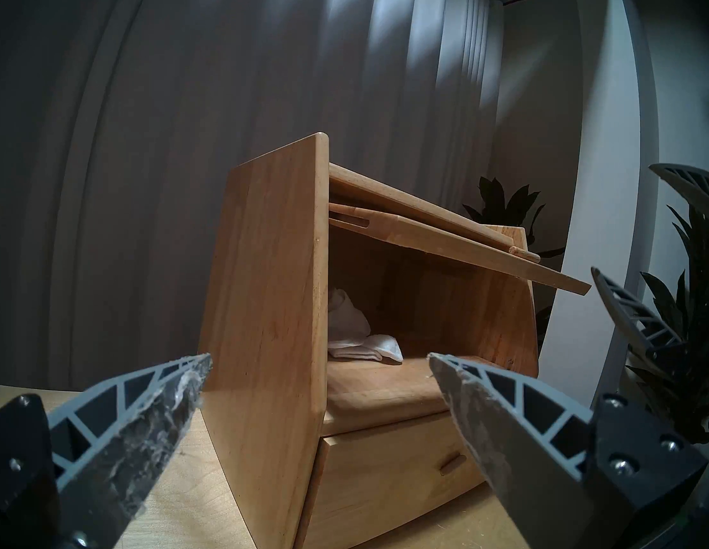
Looking through the camera, pixel x=381, y=463 is about 260 mm away.
From the viewpoint of this photo, pixel x=129, y=360 is 848 mm away.
The depth gap between pixel x=428, y=473 and the farther pixel x=359, y=297 is 381 mm.
Comparing pixel x=217, y=521 and pixel x=341, y=127, the more distant object is pixel x=341, y=127.
Seen from the camera, pixel x=307, y=180 lies at a depth of 263 mm.
Measured point to point, pixel x=307, y=180 and pixel x=359, y=297 are 453 mm apart.
